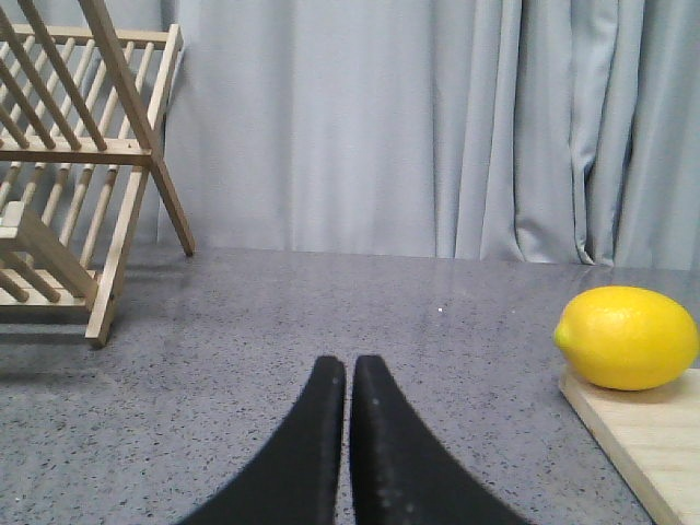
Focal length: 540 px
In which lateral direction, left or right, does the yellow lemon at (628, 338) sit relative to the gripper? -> Right
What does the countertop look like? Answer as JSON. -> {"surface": "countertop", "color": "grey", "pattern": "speckled"}
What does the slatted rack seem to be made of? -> The slatted rack seems to be made of light wood.
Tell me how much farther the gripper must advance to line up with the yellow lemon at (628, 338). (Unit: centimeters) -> 17.7cm
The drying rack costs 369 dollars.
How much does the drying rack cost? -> 369 dollars
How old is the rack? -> Can't tell from the photo.
